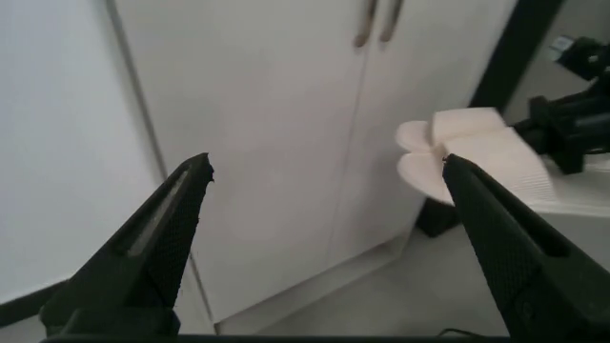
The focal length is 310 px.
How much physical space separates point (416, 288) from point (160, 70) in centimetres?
68.8

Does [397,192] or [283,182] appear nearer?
[283,182]

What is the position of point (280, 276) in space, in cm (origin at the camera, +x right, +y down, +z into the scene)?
(-3.0, 13.6, 41.3)

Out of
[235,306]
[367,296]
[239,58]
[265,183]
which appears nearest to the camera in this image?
[239,58]

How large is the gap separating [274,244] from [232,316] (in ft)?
0.488

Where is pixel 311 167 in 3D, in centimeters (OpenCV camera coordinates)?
(0.8, -0.8, 31.3)

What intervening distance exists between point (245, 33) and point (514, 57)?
38.7 centimetres

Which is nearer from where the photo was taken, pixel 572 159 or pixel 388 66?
pixel 572 159

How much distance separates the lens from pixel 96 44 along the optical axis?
15.7 centimetres

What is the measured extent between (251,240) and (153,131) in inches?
6.52

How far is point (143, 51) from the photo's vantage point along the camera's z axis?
0.560ft

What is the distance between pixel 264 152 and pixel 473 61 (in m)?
0.276

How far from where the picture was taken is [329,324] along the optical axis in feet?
2.007

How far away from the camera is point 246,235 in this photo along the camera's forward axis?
31.9cm

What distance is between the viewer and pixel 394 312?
25.54 inches

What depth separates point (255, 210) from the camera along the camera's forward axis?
0.998ft

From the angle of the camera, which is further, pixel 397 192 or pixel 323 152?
pixel 397 192

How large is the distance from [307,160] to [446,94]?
0.199 metres

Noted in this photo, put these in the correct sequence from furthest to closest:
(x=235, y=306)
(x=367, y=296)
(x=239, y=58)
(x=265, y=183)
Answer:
(x=367, y=296) → (x=235, y=306) → (x=265, y=183) → (x=239, y=58)

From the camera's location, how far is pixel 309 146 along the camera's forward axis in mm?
293

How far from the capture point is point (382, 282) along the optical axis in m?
0.691

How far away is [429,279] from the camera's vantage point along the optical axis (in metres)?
0.711

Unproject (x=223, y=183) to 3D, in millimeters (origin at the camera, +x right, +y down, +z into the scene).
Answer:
(-66, 7, 260)
